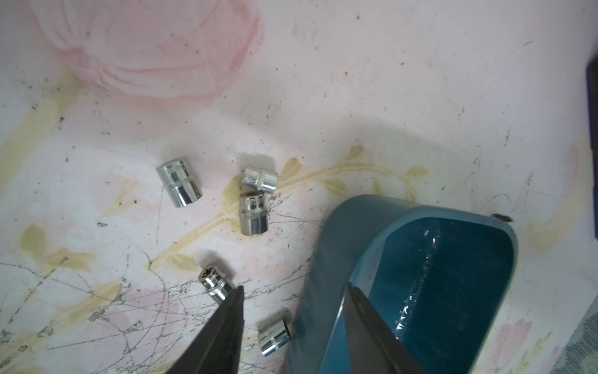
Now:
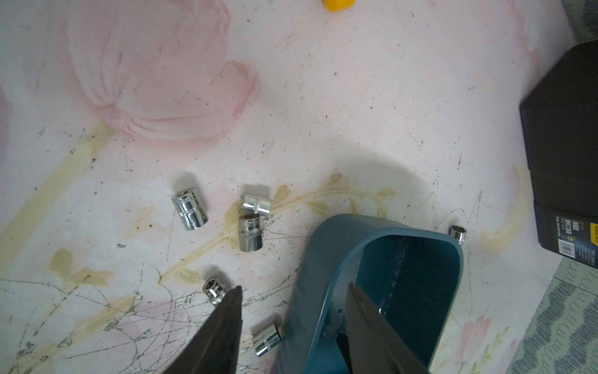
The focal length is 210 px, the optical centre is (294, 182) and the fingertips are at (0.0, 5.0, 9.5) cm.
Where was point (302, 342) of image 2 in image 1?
[315, 341]
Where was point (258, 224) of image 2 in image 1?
[262, 203]
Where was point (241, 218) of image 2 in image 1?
[242, 196]
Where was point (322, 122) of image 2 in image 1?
[341, 81]
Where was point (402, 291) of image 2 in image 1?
[433, 288]
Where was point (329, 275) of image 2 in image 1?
[350, 265]
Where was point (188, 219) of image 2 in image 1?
[176, 193]
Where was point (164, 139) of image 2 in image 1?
[146, 96]
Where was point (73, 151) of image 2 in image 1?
[35, 106]
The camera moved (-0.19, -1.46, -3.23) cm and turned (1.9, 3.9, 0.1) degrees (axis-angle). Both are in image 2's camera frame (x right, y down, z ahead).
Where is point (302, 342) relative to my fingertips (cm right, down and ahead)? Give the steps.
Match in image 1: (315, 341)
Lens distortion: small
Corrected for the turn = (315, 341) rotated by (-1.9, -3.9, -0.1) degrees = (301, 351)
Shift in y = 351 - 342 = 9 px, too small to triangulate
Depth by eye: about 17.3 cm
Right of the camera: about 0.6 cm
Down from the camera: about 12.4 cm
From the fingertips = (right, down, depth) - fingertips = (0.6, 12.4, 17.3) - (0.0, 5.0, 9.5) = (0.6, 7.4, 7.8) cm
Would the fingertips close on that exact spot? no
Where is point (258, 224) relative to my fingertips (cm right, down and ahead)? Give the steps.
Match in image 1: (262, 203)
Lens distortion: small, but non-square pixels can throw off triangulation
Depth by eye: about 17.5 cm
Right of the camera: about -3.1 cm
Down from the camera: about 3.3 cm
From the fingertips = (right, down, depth) - fingertips = (-3.1, 3.3, 17.5) - (0.0, 5.0, 9.5) = (-3.1, -1.7, 8.0) cm
Would the fingertips close on that exact spot? no
